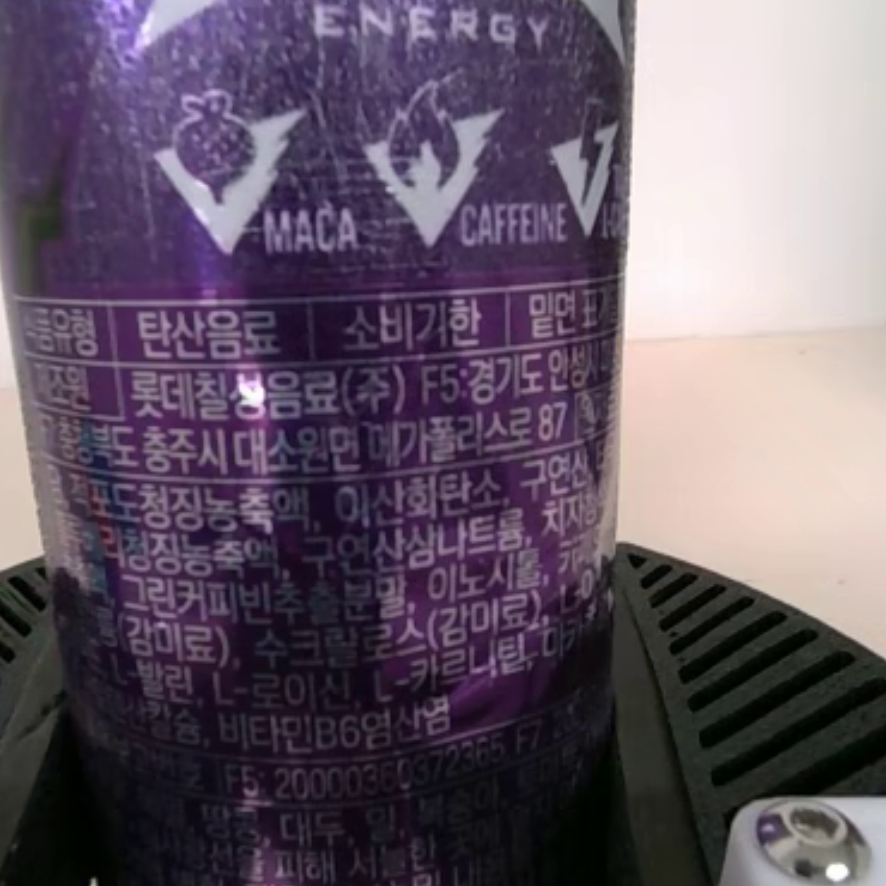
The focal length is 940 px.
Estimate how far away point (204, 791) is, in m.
0.079
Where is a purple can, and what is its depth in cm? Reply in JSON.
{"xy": [310, 168], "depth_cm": 6.5}
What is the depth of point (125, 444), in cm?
7.3
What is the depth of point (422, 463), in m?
0.072
